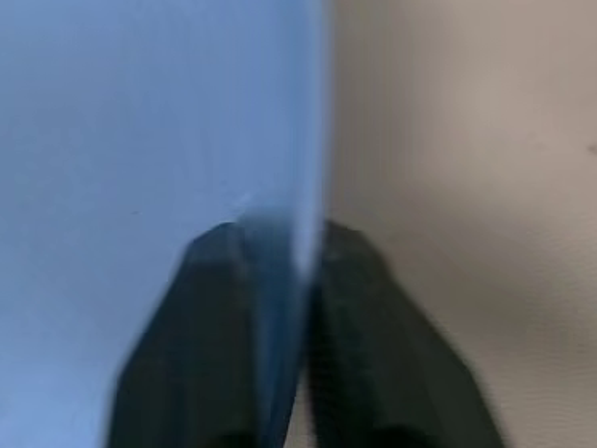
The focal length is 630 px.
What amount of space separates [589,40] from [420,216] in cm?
4.1

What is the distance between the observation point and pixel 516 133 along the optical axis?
10.6 cm

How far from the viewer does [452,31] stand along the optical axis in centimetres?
10.8

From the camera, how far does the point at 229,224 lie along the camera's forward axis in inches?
3.32

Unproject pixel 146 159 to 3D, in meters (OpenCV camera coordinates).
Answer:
(-0.026, -0.011, 0.106)

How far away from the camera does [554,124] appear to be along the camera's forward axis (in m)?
0.107

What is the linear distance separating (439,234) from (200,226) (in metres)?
0.038

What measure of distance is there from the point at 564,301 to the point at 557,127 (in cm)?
2.8

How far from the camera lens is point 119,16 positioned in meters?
0.112

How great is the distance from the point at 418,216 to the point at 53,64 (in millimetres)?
70

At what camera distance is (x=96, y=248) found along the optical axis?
10.3 centimetres

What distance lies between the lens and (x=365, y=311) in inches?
2.91

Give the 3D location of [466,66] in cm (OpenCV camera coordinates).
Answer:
(2.7, -2.6, 10.7)

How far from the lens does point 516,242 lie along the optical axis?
10.4 centimetres

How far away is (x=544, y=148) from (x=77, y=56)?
82 millimetres

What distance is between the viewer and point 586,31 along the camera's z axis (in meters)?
0.110

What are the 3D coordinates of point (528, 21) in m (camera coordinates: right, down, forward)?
(0.038, -0.034, 0.109)
